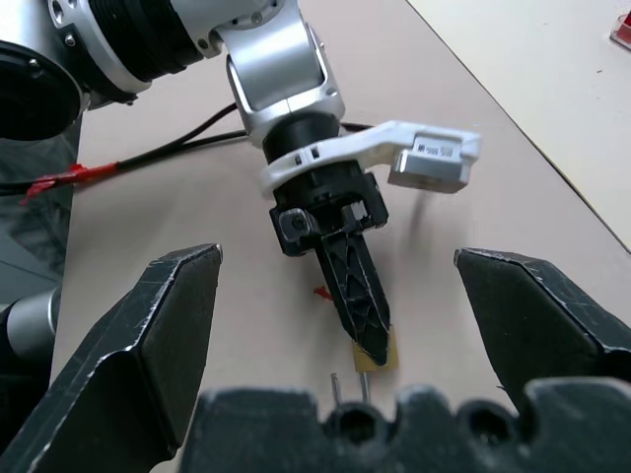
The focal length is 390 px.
### From the camera's viewpoint, is the point at <205, 199> closer in than the point at <551, 309>? Answer yes or no.
No.

### Need the closer of the point at <137, 26> and the point at <105, 346> to the camera.
point at <105, 346>

### What's the distance from my viewpoint to the point at <565, 246>? Measure in cm.
23.1

### Depth-wise, the point at <278, 81> or the point at <180, 312>: which comes first?
point at <180, 312>

### how far is the point at <565, 246> from the point at <137, 26> in real life
Measure in cm.
26.4

### Please determine how far apart the point at <278, 81> and the point at <551, 309> are. Measure in cm.
16.5

